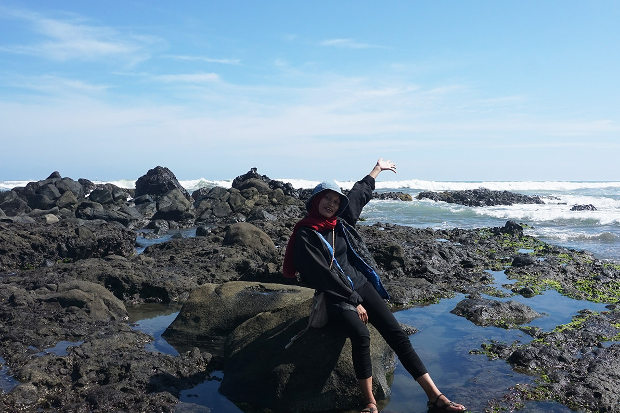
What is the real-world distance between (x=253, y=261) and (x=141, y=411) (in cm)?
702

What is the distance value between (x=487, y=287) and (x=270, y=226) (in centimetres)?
974

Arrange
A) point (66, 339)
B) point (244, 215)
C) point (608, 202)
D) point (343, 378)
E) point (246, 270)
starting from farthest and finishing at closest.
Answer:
point (608, 202), point (244, 215), point (246, 270), point (66, 339), point (343, 378)

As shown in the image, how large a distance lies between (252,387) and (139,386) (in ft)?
3.99

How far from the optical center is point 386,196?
47222 mm

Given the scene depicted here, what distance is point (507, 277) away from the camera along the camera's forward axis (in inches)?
446

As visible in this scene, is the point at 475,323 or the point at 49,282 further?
the point at 49,282

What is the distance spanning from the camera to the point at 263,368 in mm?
5169

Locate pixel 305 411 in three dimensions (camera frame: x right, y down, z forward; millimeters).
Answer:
(-38, 1931, 4761)

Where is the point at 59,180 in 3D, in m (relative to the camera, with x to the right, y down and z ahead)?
(-15.72, -1.62, 32.83)

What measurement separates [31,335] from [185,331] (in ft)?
6.24

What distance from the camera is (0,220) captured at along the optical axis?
19.7m

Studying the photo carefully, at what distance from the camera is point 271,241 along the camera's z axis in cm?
1341

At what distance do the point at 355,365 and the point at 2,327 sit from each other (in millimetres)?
5116

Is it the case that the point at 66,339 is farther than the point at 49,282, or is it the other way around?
the point at 49,282

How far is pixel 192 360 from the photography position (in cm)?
602

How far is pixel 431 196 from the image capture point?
1872 inches

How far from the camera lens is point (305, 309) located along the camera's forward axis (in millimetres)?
5766

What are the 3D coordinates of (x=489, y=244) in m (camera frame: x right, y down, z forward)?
(5.89, 1.27, 16.26)

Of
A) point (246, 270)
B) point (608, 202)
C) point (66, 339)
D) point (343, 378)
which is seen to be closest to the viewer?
point (343, 378)

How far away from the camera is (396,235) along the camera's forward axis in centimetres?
1772

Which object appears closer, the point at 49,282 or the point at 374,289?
the point at 374,289

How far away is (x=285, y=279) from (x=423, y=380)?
5.28m
